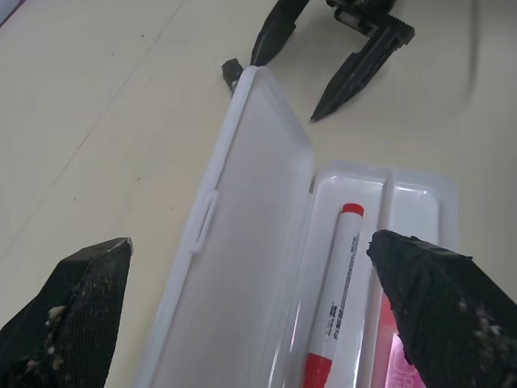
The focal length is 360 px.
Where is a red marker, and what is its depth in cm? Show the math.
Pixel: (335, 288)
Edges: (317, 308), (343, 314)
Span in the image = sqrt((343 - 317)^2 + (314 - 308)^2) = 27 px
Real span: about 1.4 cm
Depth = focal length * real span / span in the image = 360 * 1.4 / 27 = 18.7 cm
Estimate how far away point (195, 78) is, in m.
0.316
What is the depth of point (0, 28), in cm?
41.4
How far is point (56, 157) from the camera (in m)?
0.303
